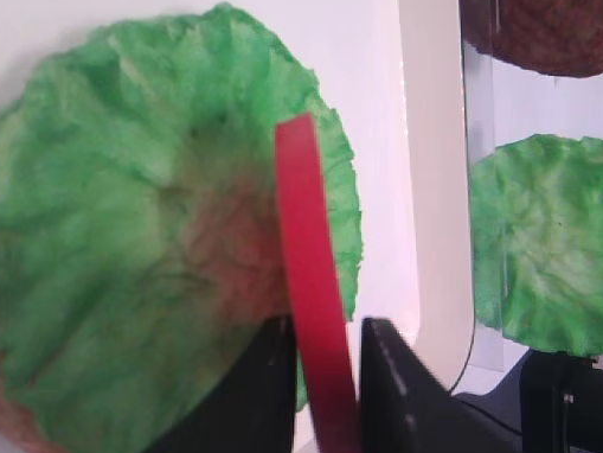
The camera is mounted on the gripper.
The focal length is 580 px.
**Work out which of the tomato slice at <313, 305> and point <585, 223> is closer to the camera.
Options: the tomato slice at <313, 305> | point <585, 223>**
the tomato slice at <313, 305>

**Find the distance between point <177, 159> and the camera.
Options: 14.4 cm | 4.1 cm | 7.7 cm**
14.4 cm

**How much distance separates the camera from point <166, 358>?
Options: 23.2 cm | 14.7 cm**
14.7 cm

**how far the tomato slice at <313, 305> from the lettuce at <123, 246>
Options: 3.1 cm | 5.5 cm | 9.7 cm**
5.5 cm

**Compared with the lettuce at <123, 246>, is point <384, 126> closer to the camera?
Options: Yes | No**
No

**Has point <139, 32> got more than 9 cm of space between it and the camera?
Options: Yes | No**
Yes

